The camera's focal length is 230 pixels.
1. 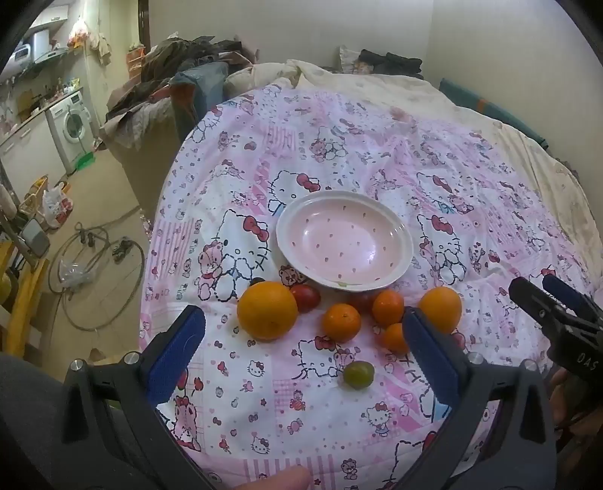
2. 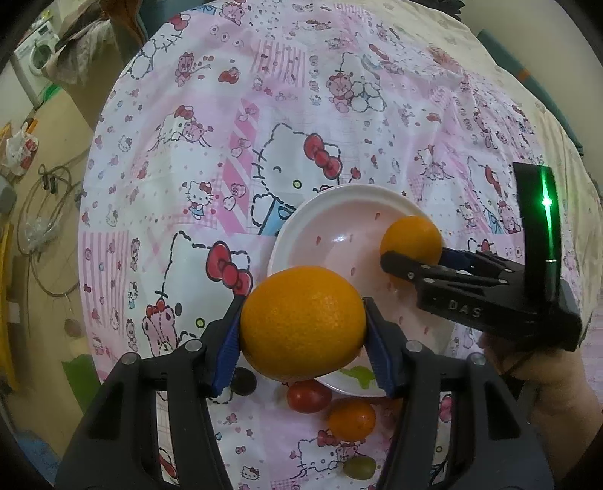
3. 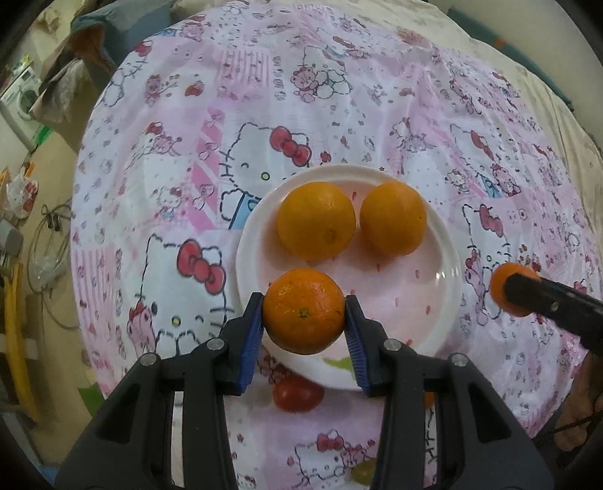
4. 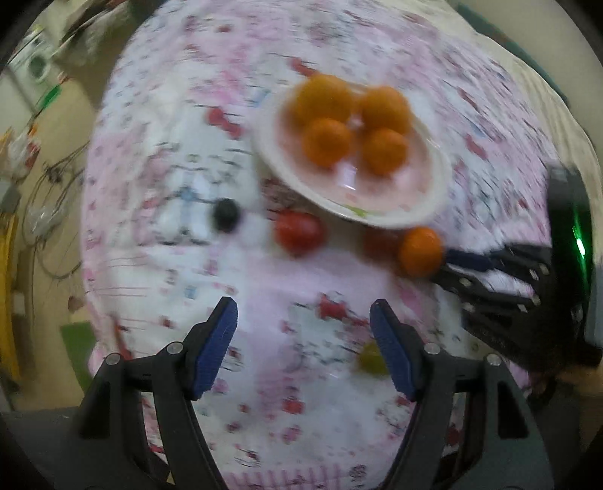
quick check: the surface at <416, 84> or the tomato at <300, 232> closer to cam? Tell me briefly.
Should be the tomato at <300, 232>.
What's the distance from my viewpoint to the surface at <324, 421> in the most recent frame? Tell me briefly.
Approximately 127 mm.
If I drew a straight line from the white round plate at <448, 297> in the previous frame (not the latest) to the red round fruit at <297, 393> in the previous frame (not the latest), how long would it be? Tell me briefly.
About 152 mm.
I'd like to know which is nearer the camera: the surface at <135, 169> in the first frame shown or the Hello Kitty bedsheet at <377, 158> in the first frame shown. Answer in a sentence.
The Hello Kitty bedsheet at <377, 158> in the first frame shown is nearer the lens.
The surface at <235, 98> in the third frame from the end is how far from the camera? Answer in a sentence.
It's about 227 mm away.
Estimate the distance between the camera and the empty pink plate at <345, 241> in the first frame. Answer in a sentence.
Its depth is about 348 mm.
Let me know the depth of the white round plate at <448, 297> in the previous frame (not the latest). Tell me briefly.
176 mm from the camera.
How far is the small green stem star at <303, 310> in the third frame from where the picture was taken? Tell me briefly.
About 99 mm.
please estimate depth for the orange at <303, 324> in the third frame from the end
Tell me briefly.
Somewhere near 84 mm.
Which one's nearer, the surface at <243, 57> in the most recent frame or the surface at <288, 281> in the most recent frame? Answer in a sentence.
The surface at <288, 281> in the most recent frame is nearer.
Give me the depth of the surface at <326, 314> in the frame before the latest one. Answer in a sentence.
The depth is 101 mm.
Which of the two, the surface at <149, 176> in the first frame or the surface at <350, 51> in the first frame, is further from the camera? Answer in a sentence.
My answer is the surface at <350, 51> in the first frame.
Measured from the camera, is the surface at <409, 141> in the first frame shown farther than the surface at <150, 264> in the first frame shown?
Yes
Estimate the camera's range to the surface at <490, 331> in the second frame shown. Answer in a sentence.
That's 93 mm.
